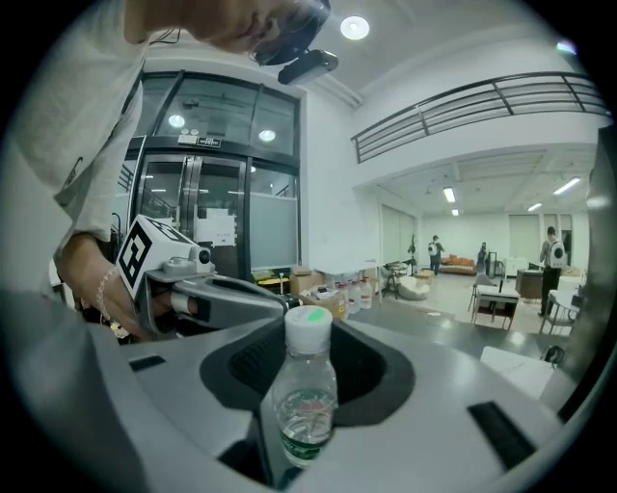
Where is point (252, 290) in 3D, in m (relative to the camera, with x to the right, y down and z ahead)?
(-0.066, 0.049, 0.152)

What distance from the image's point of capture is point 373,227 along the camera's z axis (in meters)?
3.527

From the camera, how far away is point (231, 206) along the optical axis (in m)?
1.963

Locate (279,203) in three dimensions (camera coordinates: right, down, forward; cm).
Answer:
(-55.5, -75.8, 243.6)

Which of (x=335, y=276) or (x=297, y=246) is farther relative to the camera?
(x=297, y=246)

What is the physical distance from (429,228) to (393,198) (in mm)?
3012

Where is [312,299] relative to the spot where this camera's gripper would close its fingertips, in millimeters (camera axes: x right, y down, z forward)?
(30, 593, 1596)

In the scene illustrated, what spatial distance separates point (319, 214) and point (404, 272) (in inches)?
143.06

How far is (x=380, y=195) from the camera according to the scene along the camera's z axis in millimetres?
3727

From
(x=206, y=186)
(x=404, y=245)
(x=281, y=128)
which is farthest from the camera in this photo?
(x=404, y=245)

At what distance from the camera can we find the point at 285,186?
255.7 centimetres

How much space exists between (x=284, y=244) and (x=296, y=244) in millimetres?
227

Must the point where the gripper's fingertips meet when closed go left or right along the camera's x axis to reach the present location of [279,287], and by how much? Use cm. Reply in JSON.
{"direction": "left", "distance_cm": 46.9}

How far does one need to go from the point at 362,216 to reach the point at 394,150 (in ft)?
5.093

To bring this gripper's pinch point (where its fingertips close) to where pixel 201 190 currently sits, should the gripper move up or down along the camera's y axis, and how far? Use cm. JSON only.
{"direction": "up", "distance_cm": 86.7}

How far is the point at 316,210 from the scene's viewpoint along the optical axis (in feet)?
8.171

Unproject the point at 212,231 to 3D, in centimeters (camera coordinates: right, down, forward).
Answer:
(-139.8, -22.0, 182.4)

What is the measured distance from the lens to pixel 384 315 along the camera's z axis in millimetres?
2156

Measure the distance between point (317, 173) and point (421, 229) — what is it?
19.747ft

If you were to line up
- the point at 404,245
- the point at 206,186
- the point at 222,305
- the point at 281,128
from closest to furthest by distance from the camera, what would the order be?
the point at 222,305 < the point at 206,186 < the point at 281,128 < the point at 404,245

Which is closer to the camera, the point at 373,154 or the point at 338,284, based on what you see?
the point at 338,284

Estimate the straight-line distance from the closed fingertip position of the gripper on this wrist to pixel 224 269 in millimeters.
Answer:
2269

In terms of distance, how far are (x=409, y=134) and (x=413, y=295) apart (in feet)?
11.742

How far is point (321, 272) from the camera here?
2.219 m

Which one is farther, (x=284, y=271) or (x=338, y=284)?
(x=284, y=271)

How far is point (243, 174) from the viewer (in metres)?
2.022

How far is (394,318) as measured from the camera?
2.019m
